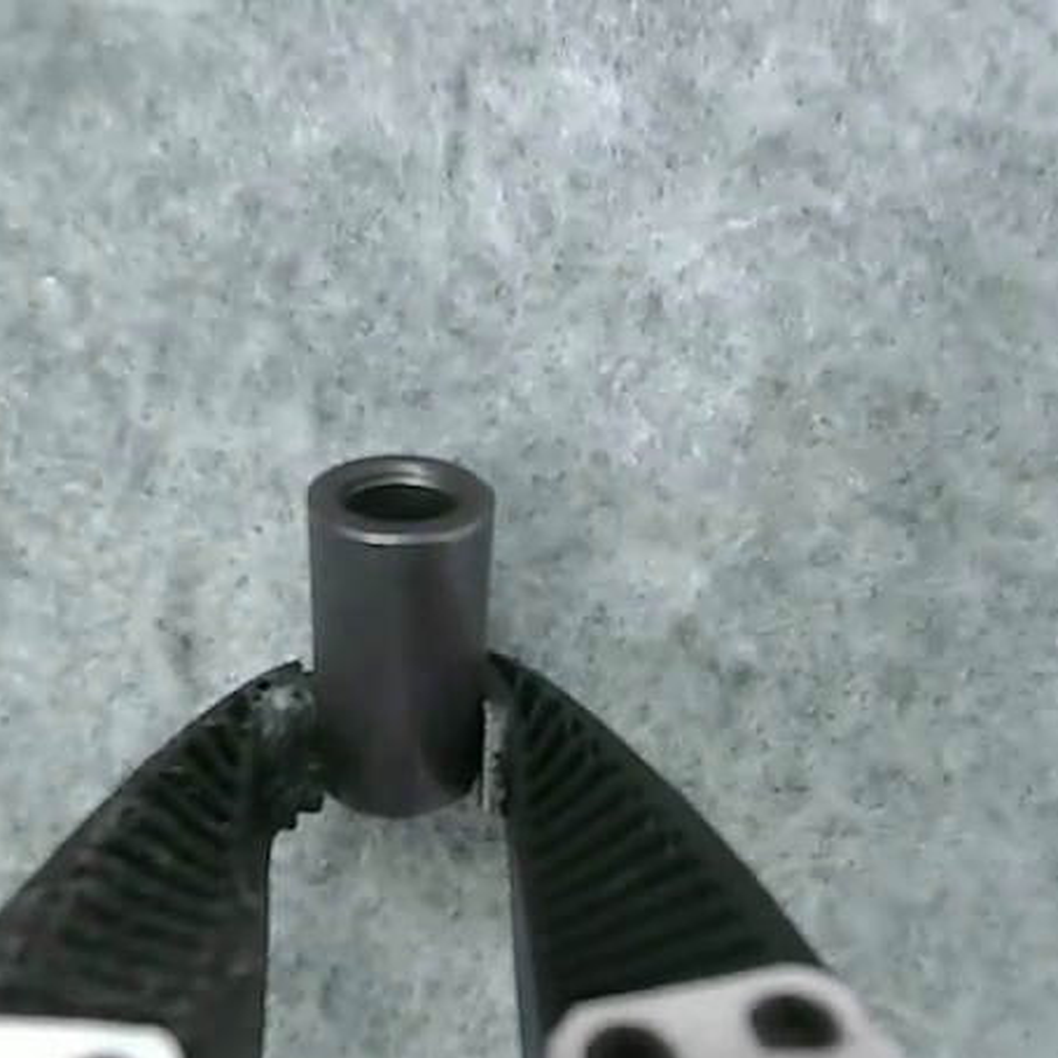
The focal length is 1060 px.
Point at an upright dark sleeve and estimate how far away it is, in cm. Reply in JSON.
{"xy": [400, 617], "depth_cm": 10.8}
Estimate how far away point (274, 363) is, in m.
0.128
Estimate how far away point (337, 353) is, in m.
0.129
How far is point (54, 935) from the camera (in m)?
0.086
